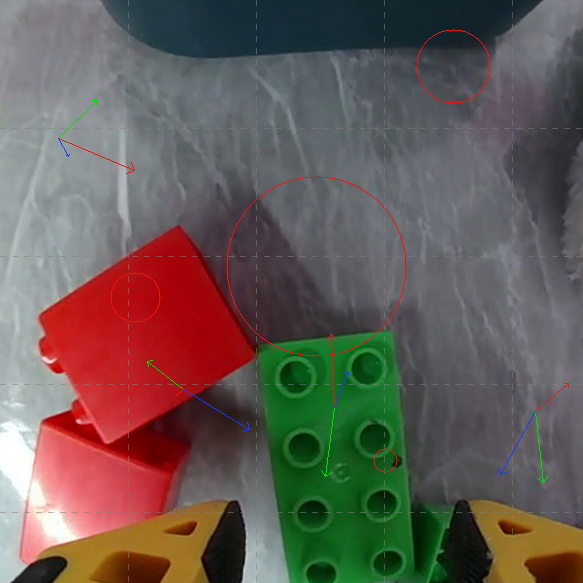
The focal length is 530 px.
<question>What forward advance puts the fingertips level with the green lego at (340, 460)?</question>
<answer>0.02m</answer>
